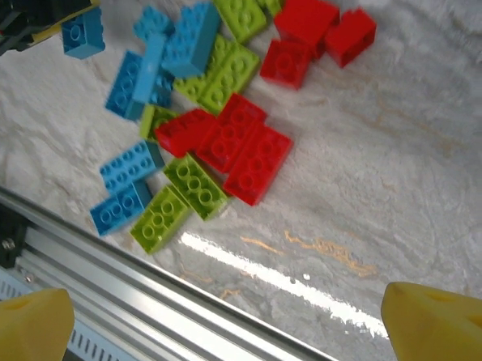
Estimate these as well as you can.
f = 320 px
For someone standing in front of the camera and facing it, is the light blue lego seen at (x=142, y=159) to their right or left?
right
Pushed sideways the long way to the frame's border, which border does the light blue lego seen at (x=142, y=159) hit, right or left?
right
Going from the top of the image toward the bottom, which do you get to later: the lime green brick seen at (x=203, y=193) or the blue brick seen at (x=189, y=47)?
the lime green brick
